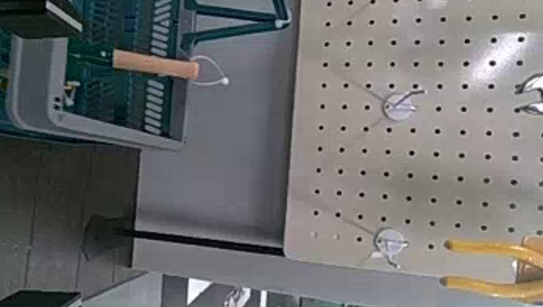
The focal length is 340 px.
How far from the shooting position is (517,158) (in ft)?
1.384

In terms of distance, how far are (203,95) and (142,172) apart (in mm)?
164

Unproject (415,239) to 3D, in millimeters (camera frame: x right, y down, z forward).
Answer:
(181, 109, 431)

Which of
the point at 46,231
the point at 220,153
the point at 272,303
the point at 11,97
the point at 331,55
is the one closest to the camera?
the point at 11,97

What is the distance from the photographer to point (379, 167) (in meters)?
0.446

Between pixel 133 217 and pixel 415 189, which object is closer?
pixel 415 189

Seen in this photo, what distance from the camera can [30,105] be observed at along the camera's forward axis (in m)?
0.194

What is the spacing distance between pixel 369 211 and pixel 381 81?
0.171 m

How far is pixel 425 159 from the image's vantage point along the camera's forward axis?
43.8cm

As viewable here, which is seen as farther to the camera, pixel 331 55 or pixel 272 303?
pixel 272 303

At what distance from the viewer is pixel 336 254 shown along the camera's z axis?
1.459ft

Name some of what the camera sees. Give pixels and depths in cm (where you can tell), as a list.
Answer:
- trowel (145, 64)
- crate (105, 120)
- pegboard (432, 117): 44.0 cm

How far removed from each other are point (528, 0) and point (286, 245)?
42.5 centimetres

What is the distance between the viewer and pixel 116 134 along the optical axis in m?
0.252

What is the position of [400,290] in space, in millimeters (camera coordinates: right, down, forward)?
(174, 187, 461)

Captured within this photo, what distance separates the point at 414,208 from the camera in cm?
43.5

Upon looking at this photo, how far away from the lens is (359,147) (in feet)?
1.485

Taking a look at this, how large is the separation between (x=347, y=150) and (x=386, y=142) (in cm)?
5.0
